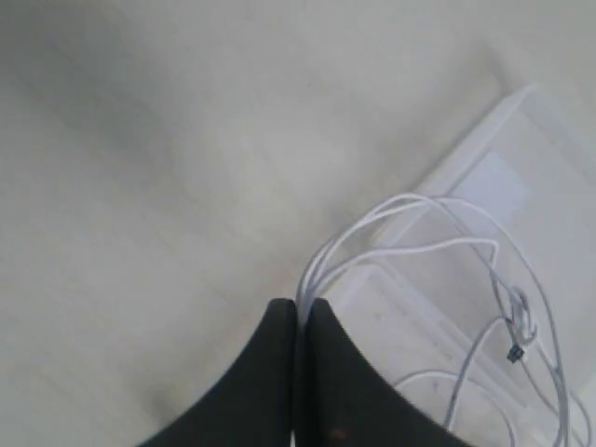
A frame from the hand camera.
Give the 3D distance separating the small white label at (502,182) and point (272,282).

101 mm

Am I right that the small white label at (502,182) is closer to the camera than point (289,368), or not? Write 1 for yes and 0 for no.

0

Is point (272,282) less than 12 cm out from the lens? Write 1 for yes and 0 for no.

0

